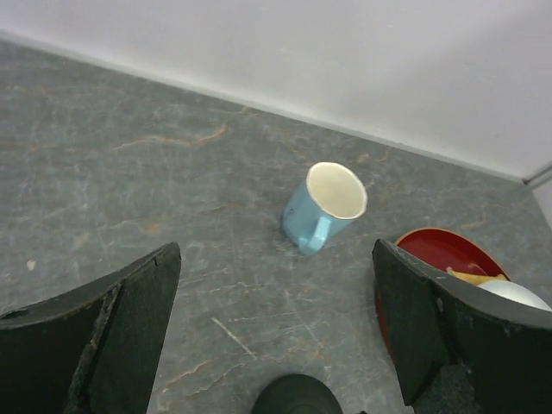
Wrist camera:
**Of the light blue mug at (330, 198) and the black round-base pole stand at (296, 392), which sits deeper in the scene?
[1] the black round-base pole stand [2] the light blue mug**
2

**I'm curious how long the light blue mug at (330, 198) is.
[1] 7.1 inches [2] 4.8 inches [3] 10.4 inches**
2

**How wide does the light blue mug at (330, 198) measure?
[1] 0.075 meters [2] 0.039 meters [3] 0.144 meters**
1

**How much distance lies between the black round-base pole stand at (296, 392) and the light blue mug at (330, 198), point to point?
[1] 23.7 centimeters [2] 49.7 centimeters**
1

